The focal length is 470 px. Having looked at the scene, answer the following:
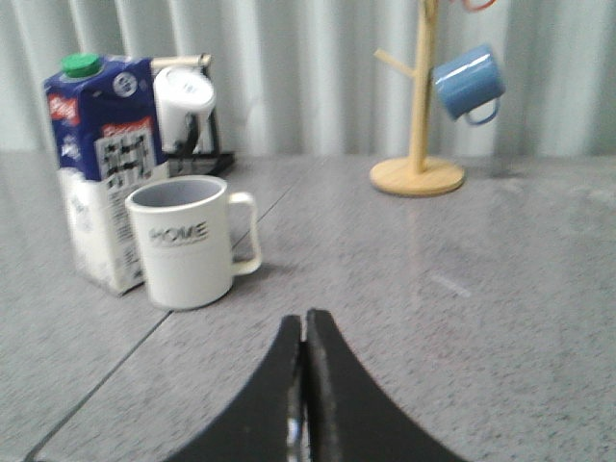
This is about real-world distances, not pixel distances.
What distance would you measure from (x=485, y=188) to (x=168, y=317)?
1.437ft

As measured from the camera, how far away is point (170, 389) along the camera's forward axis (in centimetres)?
32.5

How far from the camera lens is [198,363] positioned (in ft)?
1.144

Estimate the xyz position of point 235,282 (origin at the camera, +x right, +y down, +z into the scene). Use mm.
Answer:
(-67, 60, 453)

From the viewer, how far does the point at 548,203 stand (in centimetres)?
56.8

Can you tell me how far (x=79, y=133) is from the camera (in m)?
0.386

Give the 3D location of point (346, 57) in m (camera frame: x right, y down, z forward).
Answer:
(0.065, -0.261, 0.762)

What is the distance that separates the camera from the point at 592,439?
0.265 meters

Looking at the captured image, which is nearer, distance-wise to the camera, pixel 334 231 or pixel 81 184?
pixel 81 184

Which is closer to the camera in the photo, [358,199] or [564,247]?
[564,247]

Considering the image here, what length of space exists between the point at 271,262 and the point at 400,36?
0.431 metres

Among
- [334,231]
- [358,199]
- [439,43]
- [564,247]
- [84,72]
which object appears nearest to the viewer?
[84,72]

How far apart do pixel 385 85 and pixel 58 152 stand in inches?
20.03

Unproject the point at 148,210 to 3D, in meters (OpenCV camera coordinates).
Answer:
(-0.124, -0.008, 0.376)

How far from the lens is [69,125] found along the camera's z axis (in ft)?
1.288

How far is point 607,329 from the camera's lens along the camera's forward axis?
13.78 inches

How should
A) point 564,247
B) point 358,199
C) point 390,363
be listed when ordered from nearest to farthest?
point 390,363, point 564,247, point 358,199

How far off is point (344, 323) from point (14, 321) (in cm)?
28.8

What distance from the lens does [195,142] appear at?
0.667m

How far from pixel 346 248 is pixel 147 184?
0.682 feet

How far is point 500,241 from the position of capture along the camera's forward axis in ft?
1.602

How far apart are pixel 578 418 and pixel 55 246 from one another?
21.25 inches
